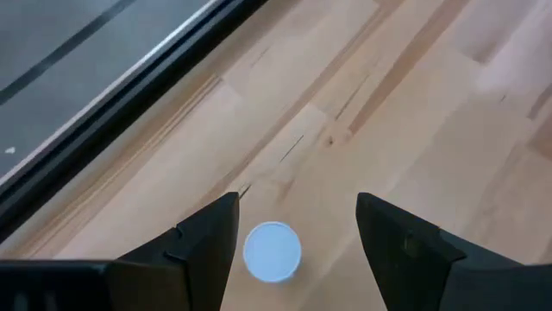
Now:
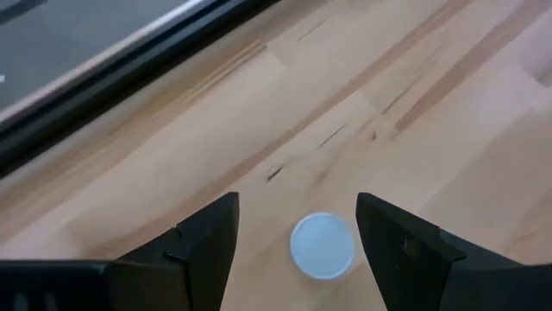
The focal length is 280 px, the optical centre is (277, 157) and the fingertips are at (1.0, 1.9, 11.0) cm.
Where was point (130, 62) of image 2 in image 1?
[114, 105]
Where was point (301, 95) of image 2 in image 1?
[258, 117]
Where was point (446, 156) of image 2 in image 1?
[400, 147]
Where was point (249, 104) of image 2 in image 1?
[213, 134]
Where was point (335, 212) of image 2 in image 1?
[295, 222]
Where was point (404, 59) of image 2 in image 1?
[348, 66]
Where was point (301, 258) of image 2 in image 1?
[253, 266]
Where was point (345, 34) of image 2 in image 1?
[290, 55]
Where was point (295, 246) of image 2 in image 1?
[247, 256]
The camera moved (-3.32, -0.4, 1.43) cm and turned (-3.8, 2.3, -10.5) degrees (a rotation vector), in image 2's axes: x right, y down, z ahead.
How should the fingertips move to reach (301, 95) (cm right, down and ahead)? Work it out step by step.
Match in image 1: (258, 117)
Lens distortion: small
With the camera's turn undone = (258, 117) rotated by (3.8, -2.3, 10.5) degrees = (256, 94)
Parallax in x = 256 − 301 = -45 px
Pixels from centre = 256 − 277 = -21 px
Depth = (focal length × move right − pixels from centre × move ahead) / parallax = (280 × (-3.32) − (-21) × 1.43) / (-45) = (-929.6 − (-30.03)) / (-45) = -899.57 / (-45) = 20.0 cm
Right of the camera = (x − centre x) × depth / focal length = (301 − 277) × 20.0 / 280 = 1.7 cm
Down from the camera = (y − centre y) × depth / focal length = (95 − 157) × 20.0 / 280 = -4.4 cm
From the fingertips = (right, down, depth) − fingertips = (1.7, -4.4, 20.0) − (1.0, 1.9, 11.0) = (0.7, -6.3, 9.0) cm
If I closed now, would that point be between the fingertips? no
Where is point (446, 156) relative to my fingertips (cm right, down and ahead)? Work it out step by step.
Match in image 1: (400, 147)
Lens distortion: small
With the camera's turn undone = (400, 147) rotated by (3.8, -2.3, 10.5) degrees = (389, 150)
Parallax in x = 389 − 446 = -57 px
Pixels from centre = 389 − 277 = 112 px
Depth = (focal length × move right − pixels from centre × move ahead) / parallax = (280 × (-3.32) − 112 × 1.43) / (-57) = (-929.6 − 160.16) / (-57) = -1089.76 / (-57) = 19.1 cm
Right of the camera = (x − centre x) × depth / focal length = (446 − 277) × 19.1 / 280 = 11.5 cm
Down from the camera = (y − centre y) × depth / focal length = (156 − 157) × 19.1 / 280 = -0.1 cm
From the fingertips = (right, down, depth) − fingertips = (11.5, -0.1, 19.1) − (1.0, 1.9, 11.0) = (10.5, -2.0, 8.1) cm
If I closed now, would that point be between the fingertips? no
